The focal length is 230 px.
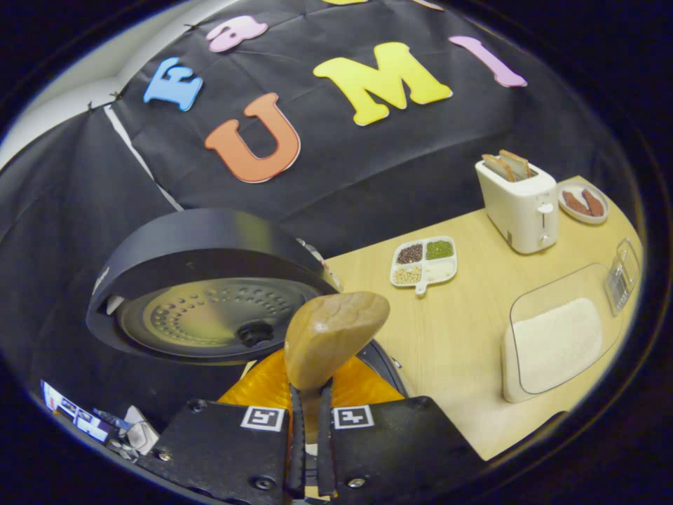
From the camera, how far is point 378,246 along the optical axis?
69.6cm

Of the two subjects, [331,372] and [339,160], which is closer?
[331,372]

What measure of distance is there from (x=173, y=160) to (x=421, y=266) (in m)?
0.86

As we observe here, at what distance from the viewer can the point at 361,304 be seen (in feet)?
0.27

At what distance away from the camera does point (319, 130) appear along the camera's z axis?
0.58 m

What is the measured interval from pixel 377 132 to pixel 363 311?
65.4cm

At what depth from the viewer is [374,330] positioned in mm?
78

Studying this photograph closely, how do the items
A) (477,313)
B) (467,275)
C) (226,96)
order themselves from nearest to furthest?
1. (477,313)
2. (467,275)
3. (226,96)

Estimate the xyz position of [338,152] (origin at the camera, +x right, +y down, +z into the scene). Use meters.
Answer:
(0.016, -0.337, 0.613)

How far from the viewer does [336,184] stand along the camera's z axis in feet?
2.19

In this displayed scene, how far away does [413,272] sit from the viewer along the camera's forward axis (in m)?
0.50

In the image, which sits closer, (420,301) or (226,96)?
(420,301)

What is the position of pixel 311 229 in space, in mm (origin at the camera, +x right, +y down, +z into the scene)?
(-83, -88, 757)

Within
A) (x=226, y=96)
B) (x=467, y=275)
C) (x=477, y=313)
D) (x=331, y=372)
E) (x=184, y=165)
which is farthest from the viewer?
(x=184, y=165)

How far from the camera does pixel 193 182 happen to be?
62.5 centimetres

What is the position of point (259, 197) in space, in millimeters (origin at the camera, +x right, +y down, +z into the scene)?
(-251, -209, 693)

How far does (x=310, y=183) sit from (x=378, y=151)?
0.24 metres

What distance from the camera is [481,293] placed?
37.2 centimetres

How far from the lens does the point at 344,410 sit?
65mm

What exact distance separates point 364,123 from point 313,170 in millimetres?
234

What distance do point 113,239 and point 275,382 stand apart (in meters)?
0.98

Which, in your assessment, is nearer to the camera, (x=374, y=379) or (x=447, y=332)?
(x=374, y=379)

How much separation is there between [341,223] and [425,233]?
10.74 inches
